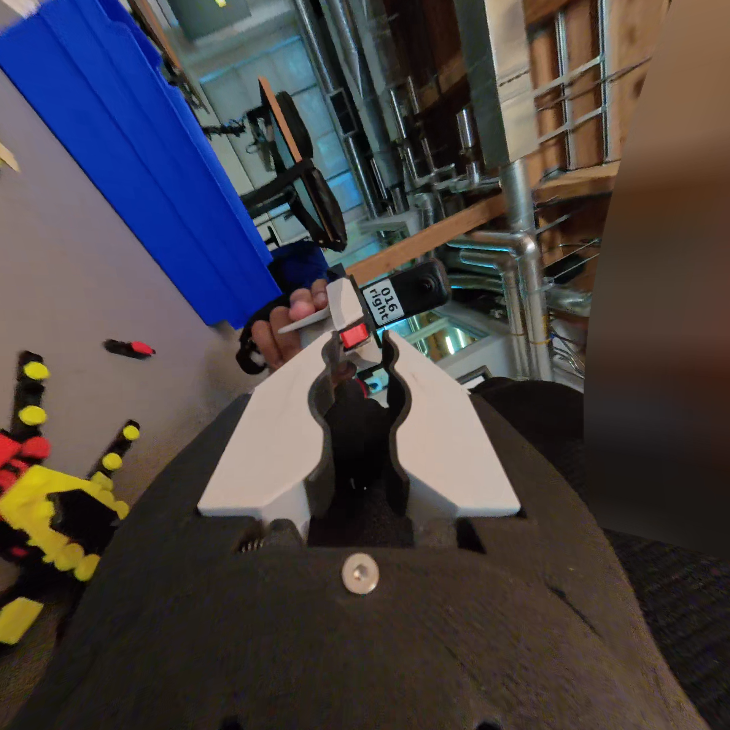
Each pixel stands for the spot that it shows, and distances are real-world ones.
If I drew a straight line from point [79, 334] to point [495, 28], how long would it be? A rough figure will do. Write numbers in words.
two hundred ninety-six centimetres
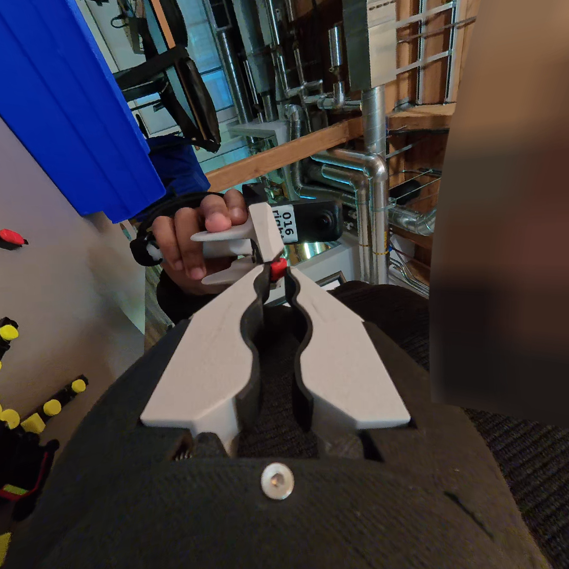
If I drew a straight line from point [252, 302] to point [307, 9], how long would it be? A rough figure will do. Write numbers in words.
four hundred seventy-nine centimetres
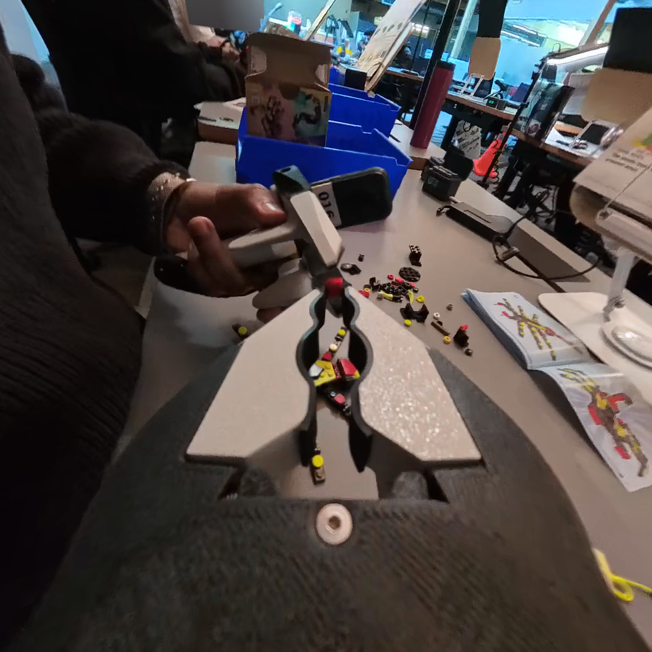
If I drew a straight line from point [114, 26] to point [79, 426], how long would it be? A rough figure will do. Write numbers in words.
one hundred two centimetres
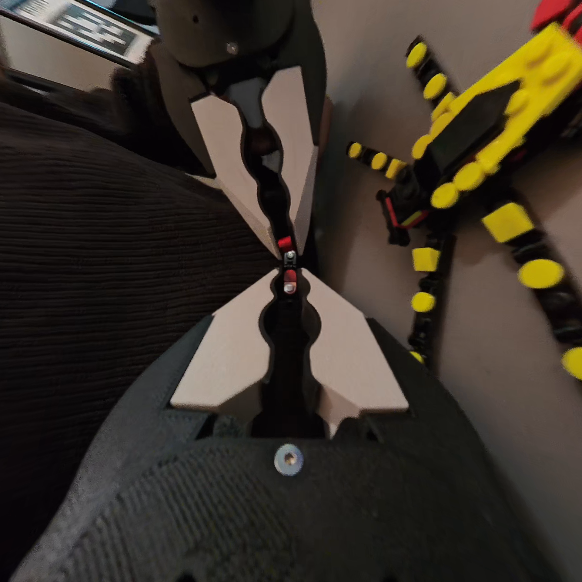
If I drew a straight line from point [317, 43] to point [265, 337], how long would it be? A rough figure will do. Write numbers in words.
fifteen centimetres
